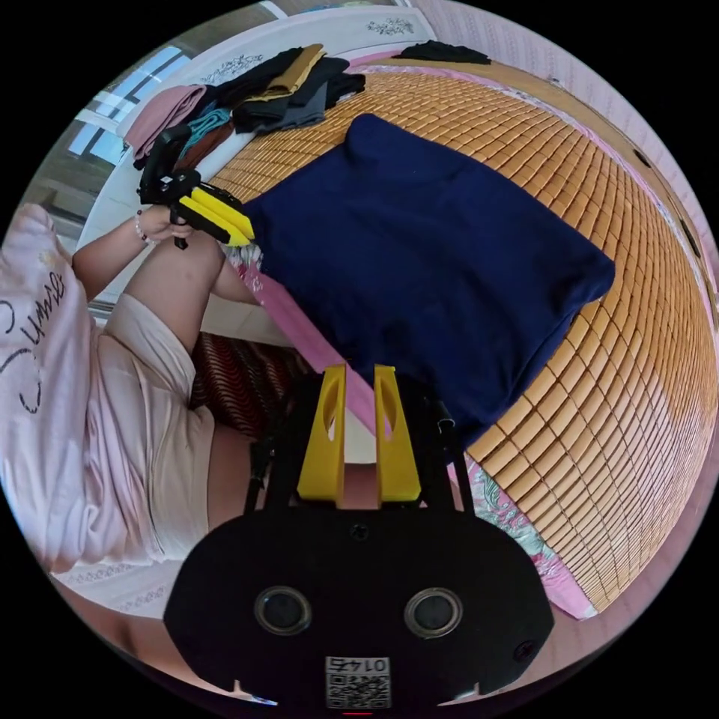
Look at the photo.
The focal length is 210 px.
the spot at 312,296 or the spot at 504,417 farther away	The spot at 312,296
distance camera to the spot at 231,395	427 millimeters
the spot at 443,348 distance from lens	212 millimeters
sensor-to-spot at 430,219 distance	225 millimeters
the spot at 334,227 camera distance	261 millimeters
distance the spot at 231,395 to the spot at 334,227	407 millimeters
